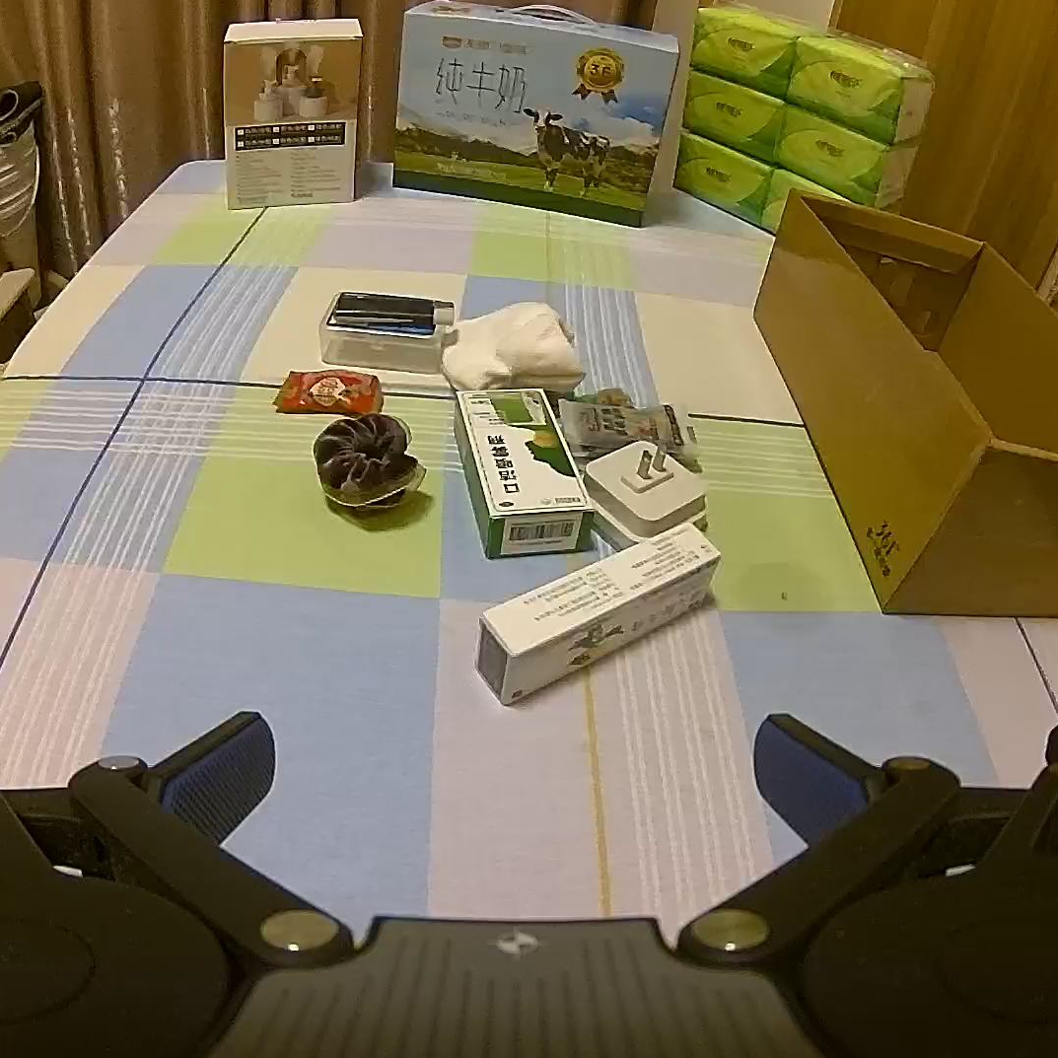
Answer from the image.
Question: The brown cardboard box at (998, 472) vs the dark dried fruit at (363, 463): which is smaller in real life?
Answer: the dark dried fruit

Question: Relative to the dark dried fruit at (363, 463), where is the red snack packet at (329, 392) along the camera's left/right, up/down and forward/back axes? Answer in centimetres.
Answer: left 3.9 centimeters; up 5.4 centimeters; forward 7.4 centimeters

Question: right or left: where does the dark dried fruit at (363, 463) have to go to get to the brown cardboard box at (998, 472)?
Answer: right

